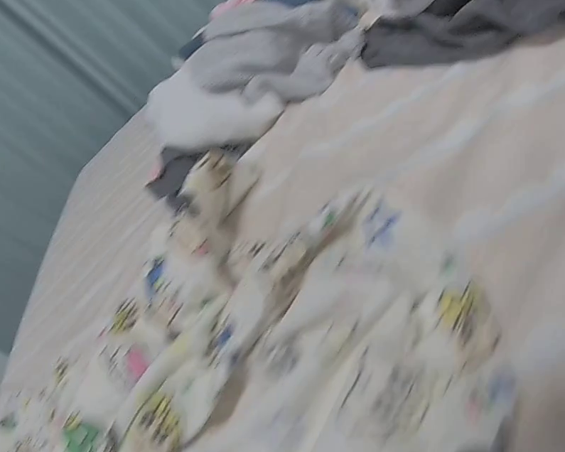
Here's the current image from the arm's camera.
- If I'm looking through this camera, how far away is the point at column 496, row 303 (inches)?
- 5.8 in.
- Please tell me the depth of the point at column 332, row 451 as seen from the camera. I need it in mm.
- 130 mm.
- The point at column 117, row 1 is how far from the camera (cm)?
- 117.9 cm.
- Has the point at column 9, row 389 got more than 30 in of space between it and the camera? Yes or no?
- No.
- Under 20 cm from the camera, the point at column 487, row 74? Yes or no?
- No.
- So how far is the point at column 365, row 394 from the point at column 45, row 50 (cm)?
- 155.8 cm.
